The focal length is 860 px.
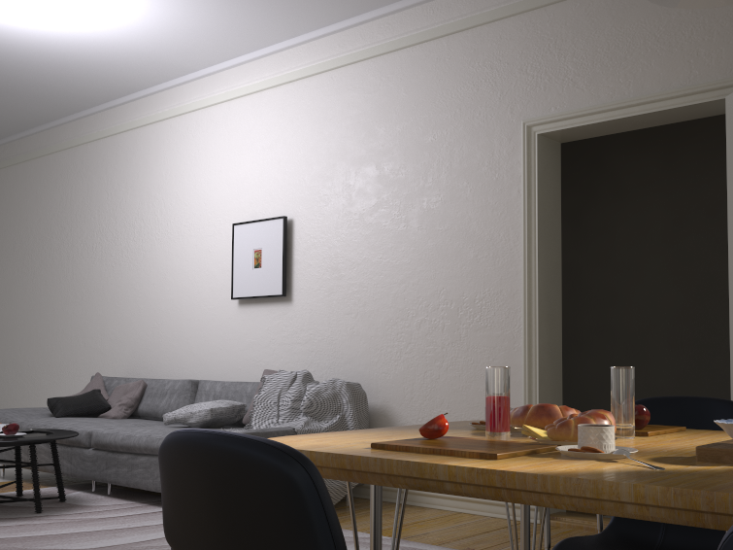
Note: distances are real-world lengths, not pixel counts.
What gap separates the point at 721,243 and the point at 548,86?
3413 millimetres

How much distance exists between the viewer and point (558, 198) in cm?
504

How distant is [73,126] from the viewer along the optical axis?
836cm

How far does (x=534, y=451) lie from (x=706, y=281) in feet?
22.1

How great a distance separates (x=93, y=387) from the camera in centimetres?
690

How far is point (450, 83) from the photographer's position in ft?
17.5

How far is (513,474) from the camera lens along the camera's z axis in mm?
1174

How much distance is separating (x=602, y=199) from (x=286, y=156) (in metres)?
3.47

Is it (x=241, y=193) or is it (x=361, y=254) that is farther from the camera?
(x=241, y=193)

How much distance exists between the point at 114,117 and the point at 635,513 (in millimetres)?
7507

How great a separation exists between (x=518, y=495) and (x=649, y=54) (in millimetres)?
3816

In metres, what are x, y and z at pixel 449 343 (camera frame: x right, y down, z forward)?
(0.50, 0.42, 5.19)

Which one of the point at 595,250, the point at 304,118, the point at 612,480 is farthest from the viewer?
the point at 595,250

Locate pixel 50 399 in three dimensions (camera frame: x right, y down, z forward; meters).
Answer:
(-2.42, 0.96, 6.64)

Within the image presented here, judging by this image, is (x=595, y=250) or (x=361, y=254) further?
(x=595, y=250)

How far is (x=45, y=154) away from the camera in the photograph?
865cm

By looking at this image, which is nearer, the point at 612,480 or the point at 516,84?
the point at 612,480

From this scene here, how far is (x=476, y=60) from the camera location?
522cm

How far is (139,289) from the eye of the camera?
7.43 meters

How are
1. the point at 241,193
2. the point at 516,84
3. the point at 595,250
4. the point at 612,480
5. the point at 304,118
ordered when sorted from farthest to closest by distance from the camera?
the point at 595,250
the point at 241,193
the point at 304,118
the point at 516,84
the point at 612,480

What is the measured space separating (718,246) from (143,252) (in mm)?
4999

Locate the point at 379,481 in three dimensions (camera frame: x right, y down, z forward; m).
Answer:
(0.02, 0.33, 1.36)

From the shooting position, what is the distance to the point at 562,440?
146cm
